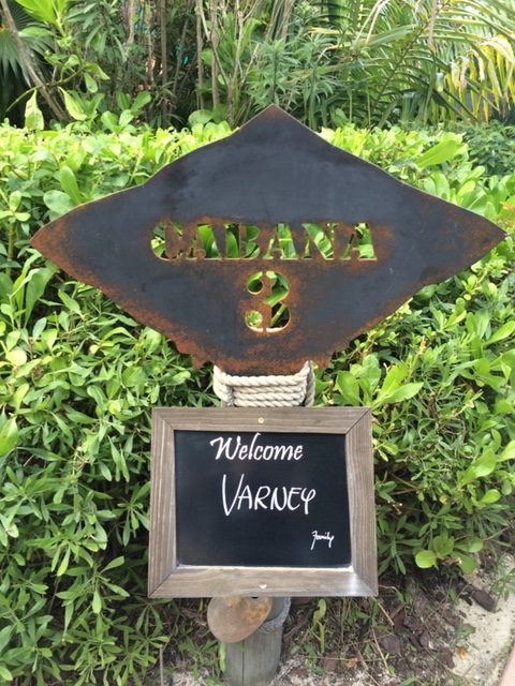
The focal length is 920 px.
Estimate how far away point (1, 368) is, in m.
1.753
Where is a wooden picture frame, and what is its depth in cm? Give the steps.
Pixel: (262, 575)
Opposite edges: (150, 517), (373, 495)
Apparent size = √((373 - 150)² + (517 - 495)²) = 224 px
True size ≈ 37.5 cm
Depth = focal length × true size / apparent size = 920 × 37.5 / 224 = 154.0 cm
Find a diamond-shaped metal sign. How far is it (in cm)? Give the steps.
Pixel: (264, 248)
Opposite edges: (45, 254), (502, 235)
Apparent size = √((502 - 45)² + (254 - 235)²) = 457 px
True size ≈ 73.7 cm
Depth = focal length × true size / apparent size = 920 × 73.7 / 457 = 148.4 cm
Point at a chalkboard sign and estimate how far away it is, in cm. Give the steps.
Pixel: (261, 502)
Opposite edges: (151, 504), (372, 502)
Apparent size = √((372 - 151)² + (504 - 502)²) = 221 px
True size ≈ 37.3 cm
Depth = focal length × true size / apparent size = 920 × 37.3 / 221 = 155.3 cm
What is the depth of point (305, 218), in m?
1.448
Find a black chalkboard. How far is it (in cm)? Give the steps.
Pixel: (262, 498)
Opposite edges: (176, 492), (348, 507)
Apparent size = √((348 - 176)² + (507 - 492)²) = 173 px
True size ≈ 29.2 cm
Depth = focal length × true size / apparent size = 920 × 29.2 / 173 = 155.3 cm
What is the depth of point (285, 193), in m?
1.441
